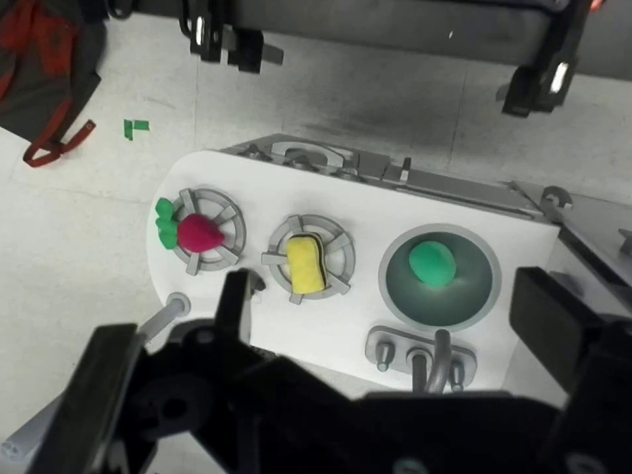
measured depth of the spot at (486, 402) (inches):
3.8
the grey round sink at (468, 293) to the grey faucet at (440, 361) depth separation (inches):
5.1
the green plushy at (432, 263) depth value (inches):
26.7
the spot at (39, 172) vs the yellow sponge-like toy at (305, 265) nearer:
yellow sponge-like toy at (305, 265)
